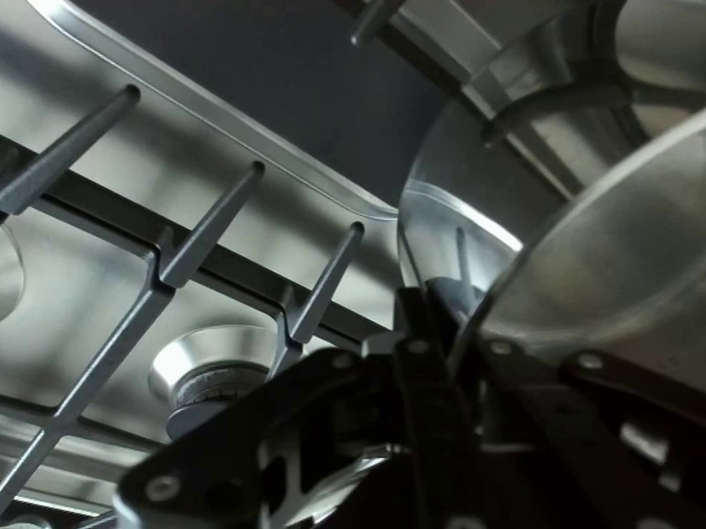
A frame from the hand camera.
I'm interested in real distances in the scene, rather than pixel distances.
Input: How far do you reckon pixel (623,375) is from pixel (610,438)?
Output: 3 cm.
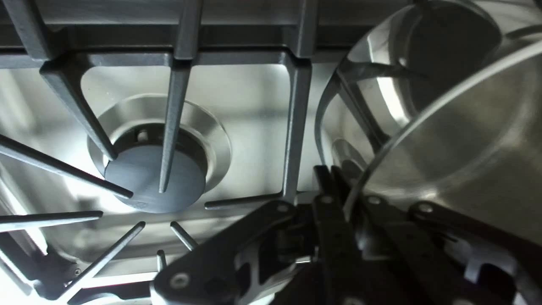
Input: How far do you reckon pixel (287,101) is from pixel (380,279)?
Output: 24 cm.
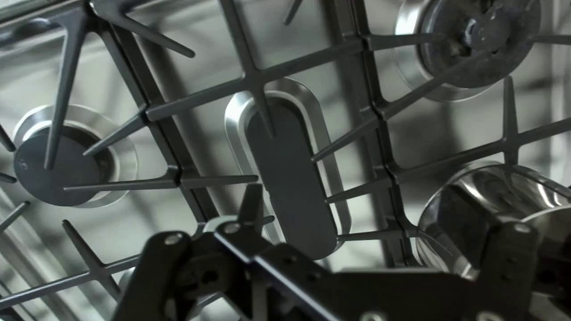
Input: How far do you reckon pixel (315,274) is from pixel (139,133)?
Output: 36 cm.
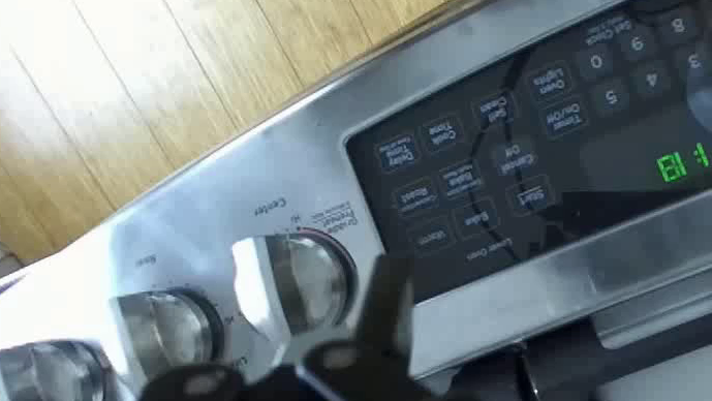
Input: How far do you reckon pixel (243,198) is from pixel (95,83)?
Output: 107 cm.
